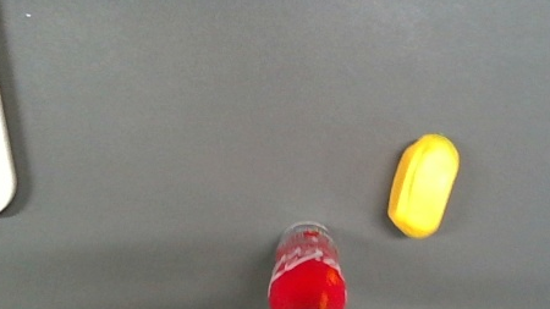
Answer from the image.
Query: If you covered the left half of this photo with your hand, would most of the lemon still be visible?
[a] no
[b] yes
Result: [b]
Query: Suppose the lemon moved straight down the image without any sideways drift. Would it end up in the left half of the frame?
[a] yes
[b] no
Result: [b]
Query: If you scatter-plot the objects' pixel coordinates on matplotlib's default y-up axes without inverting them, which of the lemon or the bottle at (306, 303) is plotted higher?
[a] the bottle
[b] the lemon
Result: [a]
